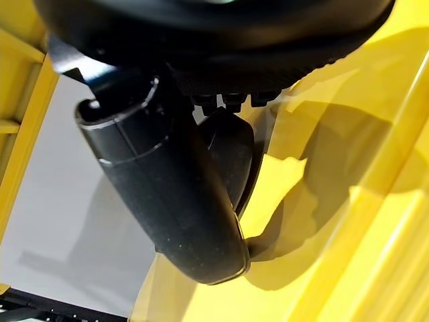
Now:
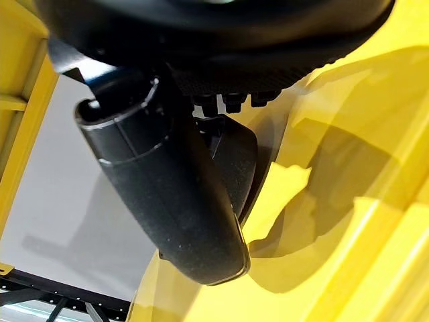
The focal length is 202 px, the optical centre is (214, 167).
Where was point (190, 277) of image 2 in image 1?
on the gripper
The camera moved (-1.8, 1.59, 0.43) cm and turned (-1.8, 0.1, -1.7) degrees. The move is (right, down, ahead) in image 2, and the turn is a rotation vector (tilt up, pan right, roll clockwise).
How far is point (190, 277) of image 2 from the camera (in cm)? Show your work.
Match in image 1: it moves with the camera, so can't triangulate
Depth by eye ~ 8.1 cm
